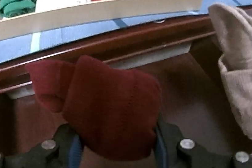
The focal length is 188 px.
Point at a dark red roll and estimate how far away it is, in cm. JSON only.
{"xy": [108, 104], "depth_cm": 9.1}
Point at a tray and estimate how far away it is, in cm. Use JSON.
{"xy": [93, 14], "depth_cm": 22.5}
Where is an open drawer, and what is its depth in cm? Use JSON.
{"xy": [188, 98], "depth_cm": 33.0}
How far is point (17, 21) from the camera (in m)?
0.207
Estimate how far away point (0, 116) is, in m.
0.261
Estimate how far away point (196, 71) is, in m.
0.369
